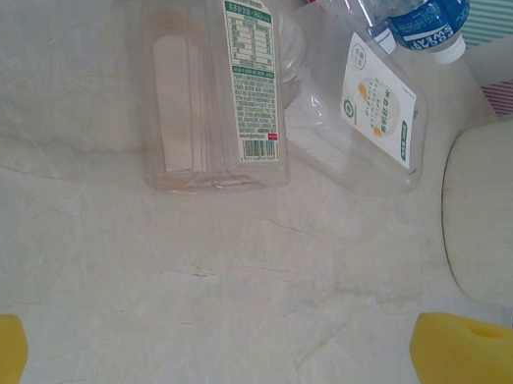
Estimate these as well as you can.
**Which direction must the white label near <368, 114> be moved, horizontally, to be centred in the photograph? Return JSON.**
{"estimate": "left"}

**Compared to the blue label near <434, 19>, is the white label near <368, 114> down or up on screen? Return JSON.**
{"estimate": "down"}

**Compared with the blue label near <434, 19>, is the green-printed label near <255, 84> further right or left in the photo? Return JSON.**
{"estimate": "left"}

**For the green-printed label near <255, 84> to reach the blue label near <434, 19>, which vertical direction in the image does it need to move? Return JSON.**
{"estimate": "up"}

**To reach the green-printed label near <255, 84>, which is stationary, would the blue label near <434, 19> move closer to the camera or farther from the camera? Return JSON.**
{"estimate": "closer"}

